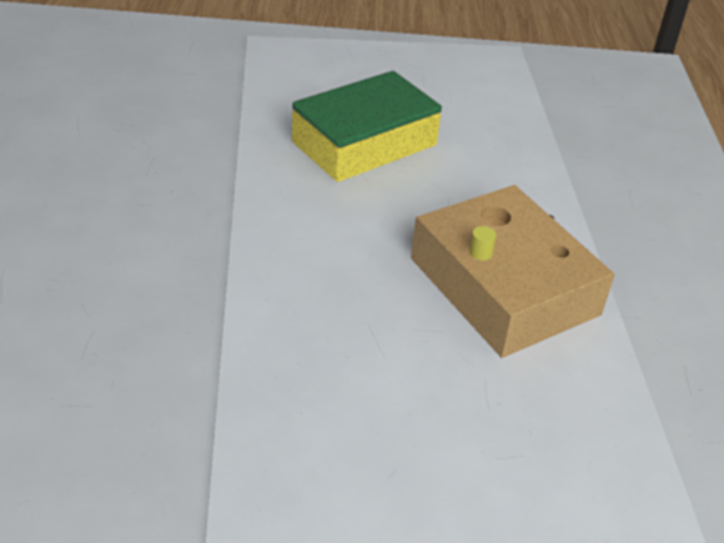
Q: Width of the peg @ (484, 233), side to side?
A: 0.013 meters
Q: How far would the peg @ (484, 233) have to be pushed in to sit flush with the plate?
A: 0.015 meters
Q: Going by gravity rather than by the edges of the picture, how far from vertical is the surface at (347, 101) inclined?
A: 90 degrees
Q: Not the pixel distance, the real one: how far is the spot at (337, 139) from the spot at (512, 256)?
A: 0.153 meters
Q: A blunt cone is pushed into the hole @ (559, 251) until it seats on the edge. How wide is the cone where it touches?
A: 0.011 meters
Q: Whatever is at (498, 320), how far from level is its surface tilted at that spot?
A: 90 degrees
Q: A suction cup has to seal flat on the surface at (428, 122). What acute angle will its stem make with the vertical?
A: 88 degrees
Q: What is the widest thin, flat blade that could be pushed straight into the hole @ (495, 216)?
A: 0.019 meters
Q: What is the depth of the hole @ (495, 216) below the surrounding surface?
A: 0.010 meters
